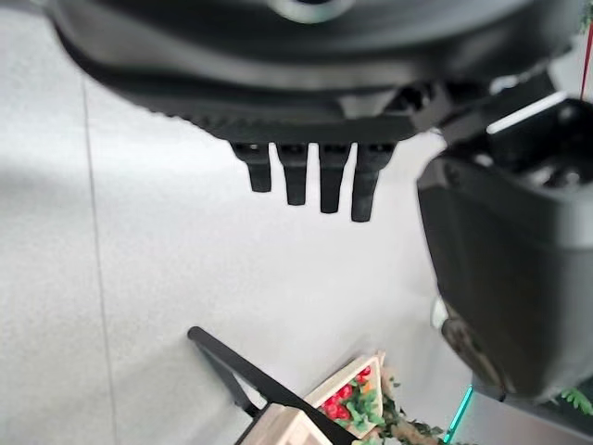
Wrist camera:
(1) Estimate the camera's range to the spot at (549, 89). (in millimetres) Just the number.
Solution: 65
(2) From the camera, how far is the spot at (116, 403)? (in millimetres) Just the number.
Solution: 556
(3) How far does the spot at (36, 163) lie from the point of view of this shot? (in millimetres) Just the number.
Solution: 445
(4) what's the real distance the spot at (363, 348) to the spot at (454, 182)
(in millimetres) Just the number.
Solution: 1360
